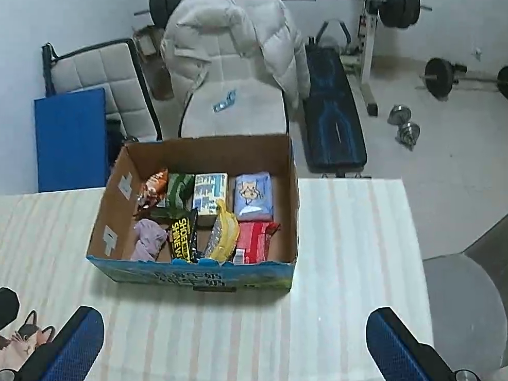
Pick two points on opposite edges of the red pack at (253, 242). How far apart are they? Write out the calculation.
Physical size: about 4.8 cm
Edge pixels: (237, 240), (269, 245)
Size in pixels = sqrt((269 - 237)^2 + (245 - 240)^2) = 32 px
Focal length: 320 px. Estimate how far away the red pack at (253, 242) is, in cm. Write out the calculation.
Depth = focal length * physical size / size in pixels = 320 * 4.8 / 32 = 48.0 cm
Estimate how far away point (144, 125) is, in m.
1.064
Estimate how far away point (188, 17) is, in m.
0.980
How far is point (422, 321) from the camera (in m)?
0.403
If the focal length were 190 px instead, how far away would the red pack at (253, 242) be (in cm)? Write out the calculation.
Depth = focal length * physical size / size in pixels = 190 * 4.8 / 32 = 28.5 cm
